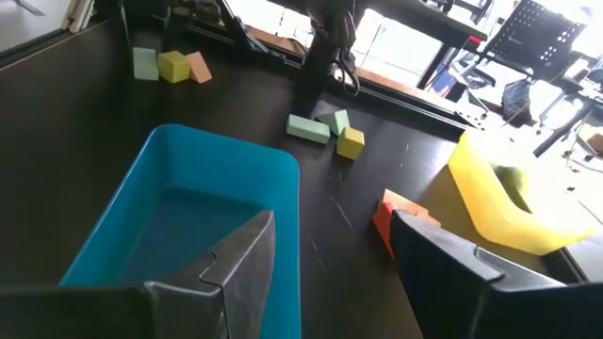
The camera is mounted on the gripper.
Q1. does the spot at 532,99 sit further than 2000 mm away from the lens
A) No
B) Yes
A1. B

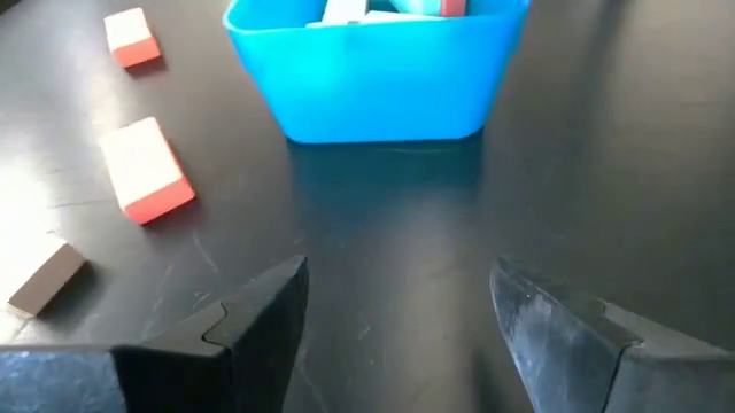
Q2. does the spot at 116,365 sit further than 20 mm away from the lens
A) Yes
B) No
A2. A

